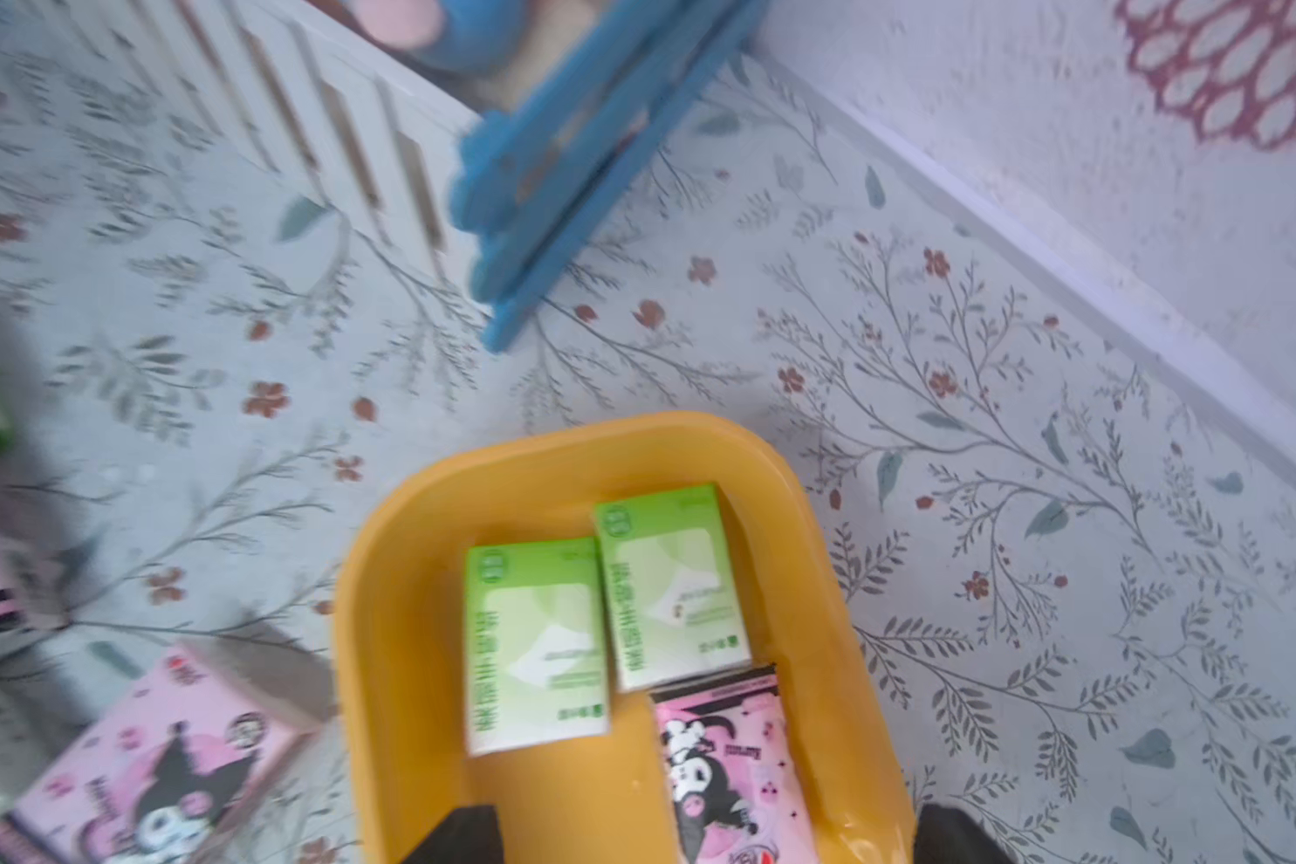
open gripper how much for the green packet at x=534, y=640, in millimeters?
The width of the green packet at x=534, y=640 is 52 mm.
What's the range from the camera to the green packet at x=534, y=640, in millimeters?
Looking through the camera, the green packet at x=534, y=640 is about 225 mm away.
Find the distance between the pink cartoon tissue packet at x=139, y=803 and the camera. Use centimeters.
The pink cartoon tissue packet at x=139, y=803 has a depth from the camera of 19 cm.
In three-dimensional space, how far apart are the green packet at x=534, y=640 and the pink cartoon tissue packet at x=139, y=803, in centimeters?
Between the green packet at x=534, y=640 and the pink cartoon tissue packet at x=139, y=803, the distance is 13 cm.
